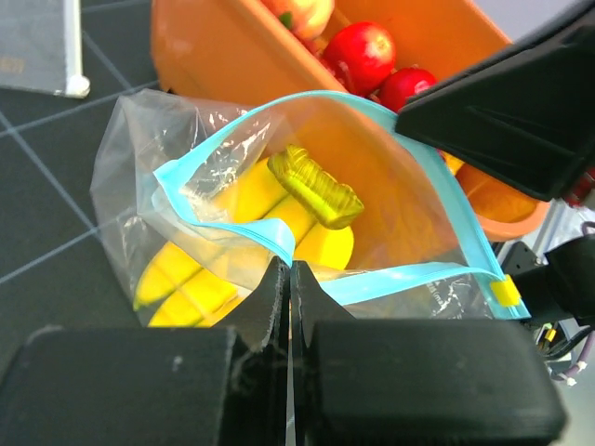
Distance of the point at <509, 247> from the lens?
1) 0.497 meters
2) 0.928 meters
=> 1)
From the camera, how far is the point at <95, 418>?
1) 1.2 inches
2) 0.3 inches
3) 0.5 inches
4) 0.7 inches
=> 1)
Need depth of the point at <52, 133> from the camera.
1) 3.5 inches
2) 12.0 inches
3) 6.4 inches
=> 2)
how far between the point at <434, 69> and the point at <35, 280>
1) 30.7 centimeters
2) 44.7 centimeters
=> 2)
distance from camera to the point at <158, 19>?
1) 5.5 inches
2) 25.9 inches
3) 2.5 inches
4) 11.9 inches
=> 4)
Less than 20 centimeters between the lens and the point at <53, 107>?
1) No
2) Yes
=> 1)
